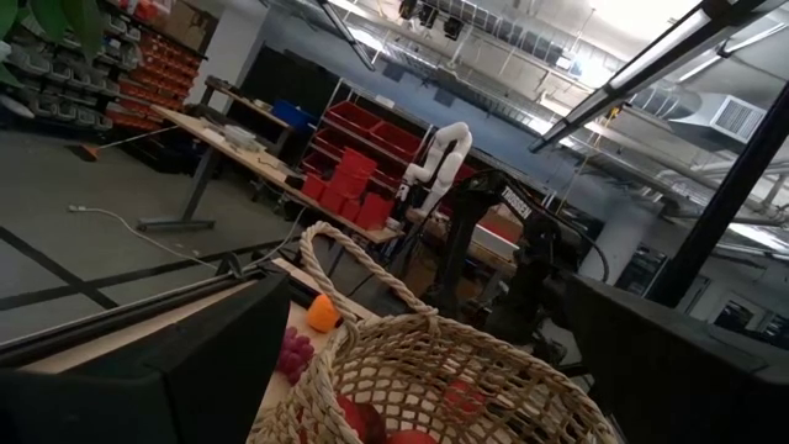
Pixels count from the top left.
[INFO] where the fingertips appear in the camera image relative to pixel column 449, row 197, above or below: Below.
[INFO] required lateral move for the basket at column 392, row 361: Left.
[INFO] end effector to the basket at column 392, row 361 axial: 0.28 m.
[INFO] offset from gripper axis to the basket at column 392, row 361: Left by 0.02 m, down by 0.24 m.
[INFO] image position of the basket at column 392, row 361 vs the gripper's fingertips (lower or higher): Lower.
